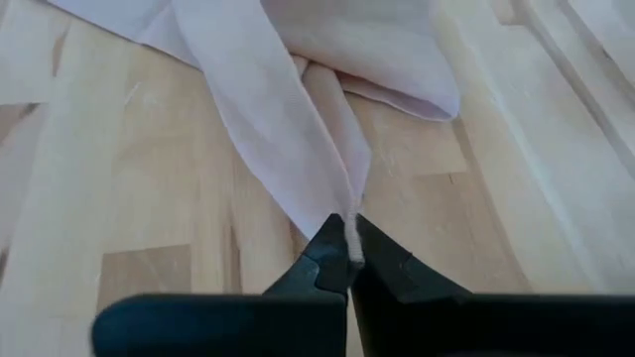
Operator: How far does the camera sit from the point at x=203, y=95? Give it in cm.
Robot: roughly 21.5cm
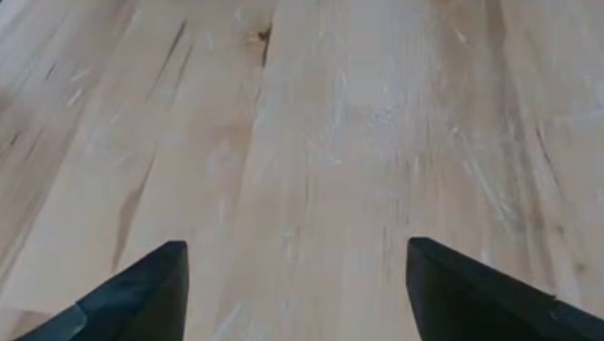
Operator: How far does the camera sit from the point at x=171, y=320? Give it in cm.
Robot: roughly 8.7cm
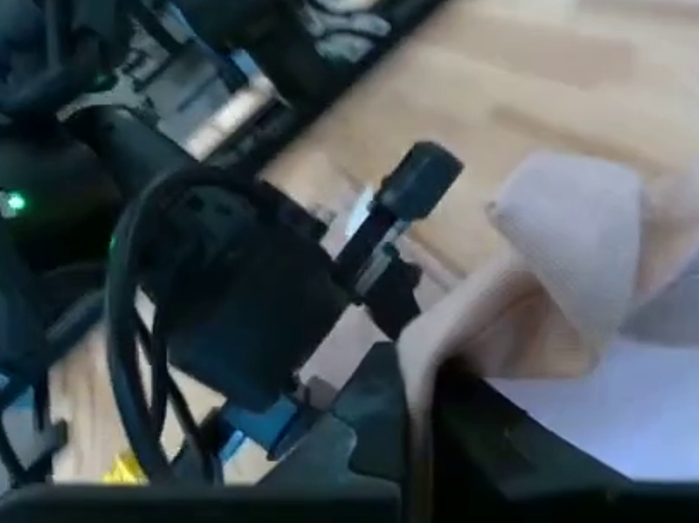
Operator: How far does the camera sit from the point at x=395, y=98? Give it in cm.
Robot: roughly 46.1cm
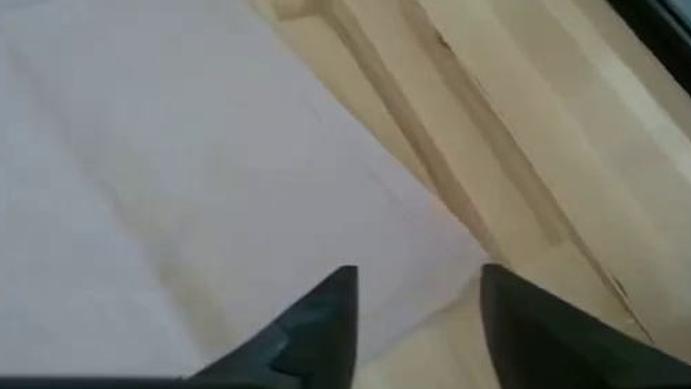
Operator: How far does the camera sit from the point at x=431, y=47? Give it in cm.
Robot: roughly 26.0cm
